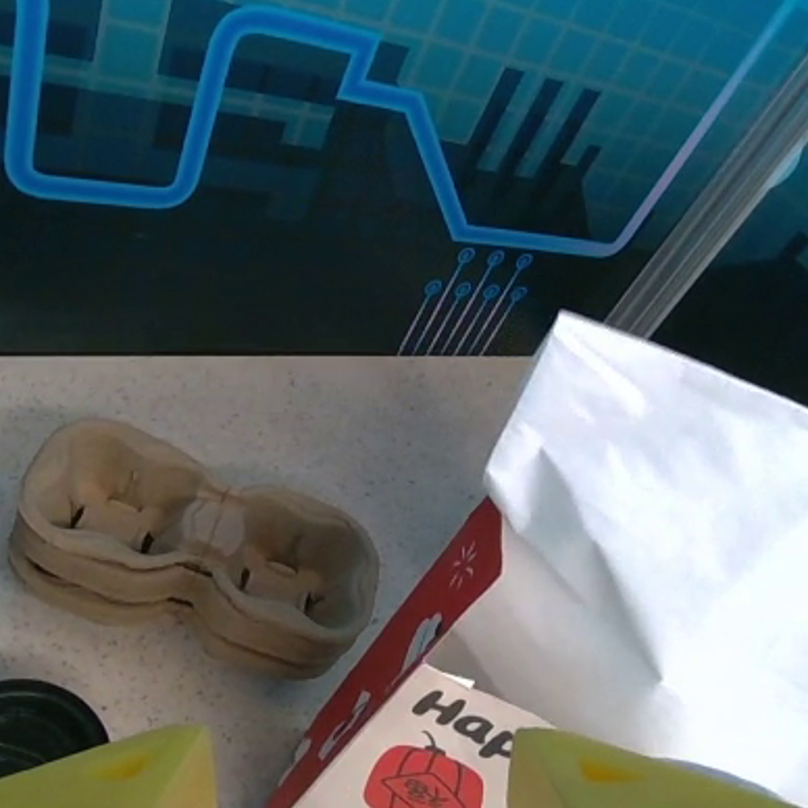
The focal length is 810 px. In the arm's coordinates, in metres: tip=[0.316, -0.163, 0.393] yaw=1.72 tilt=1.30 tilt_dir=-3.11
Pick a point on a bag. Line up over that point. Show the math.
Bag: pixel (455, 804)
Spot straight below the gripper: below the picture
Error right in the picture ≈ 0.113 m
Error up in the picture ≈ 0.086 m
Picture right, in the arm's axes = (cos(yaw), sin(yaw)) = (cos(1.72), sin(1.72)) = (-0.149, 0.989)
Picture up, in the arm's axes = (-sin(yaw), cos(yaw)) = (-0.989, -0.149)
Move = error right × picture right + error up × picture up = 0.113 × (-0.149, 0.989) + 0.086 × (-0.989, -0.149) = (-0.102, 0.099) m
Goal = tip + move = (0.316, -0.163) + (-0.102, 0.099) = (0.214, -0.064) m
Distance to move = √((-0.102)² + 0.099²) = 0.142 m
Lined up before moving (within 0.02 m)? 0.142 ≥ 0.02, so no
